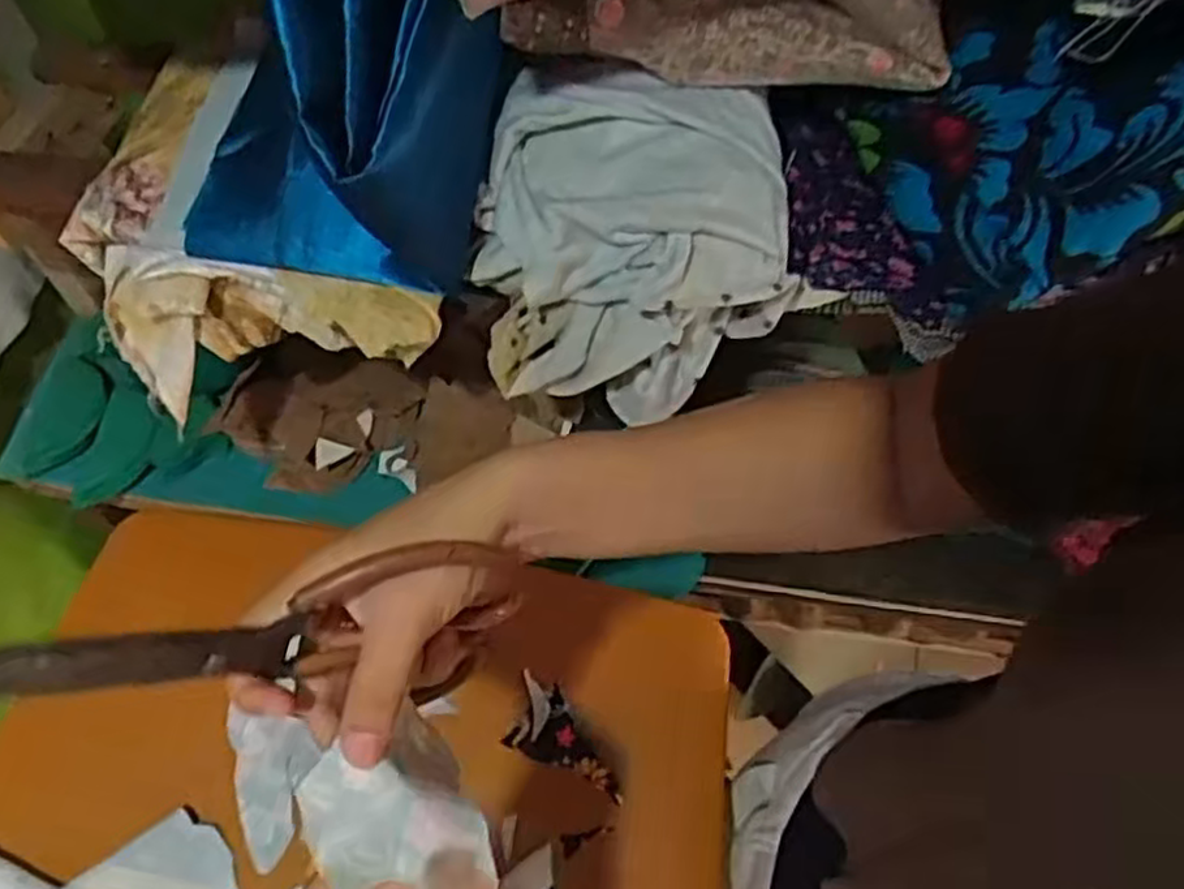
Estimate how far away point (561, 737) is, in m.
0.572
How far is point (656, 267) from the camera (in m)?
0.498
